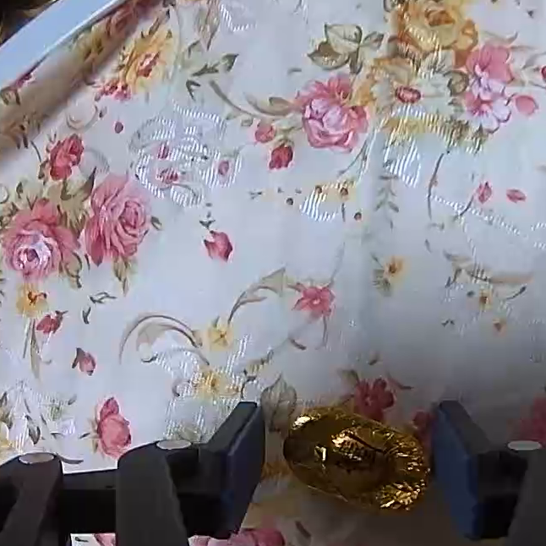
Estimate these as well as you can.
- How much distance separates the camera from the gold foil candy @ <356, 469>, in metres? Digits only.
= 0.164
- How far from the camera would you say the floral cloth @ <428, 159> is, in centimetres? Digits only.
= 18.2
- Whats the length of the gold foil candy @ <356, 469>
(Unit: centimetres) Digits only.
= 4.0
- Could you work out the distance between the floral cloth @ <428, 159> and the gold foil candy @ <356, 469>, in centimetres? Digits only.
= 9.0
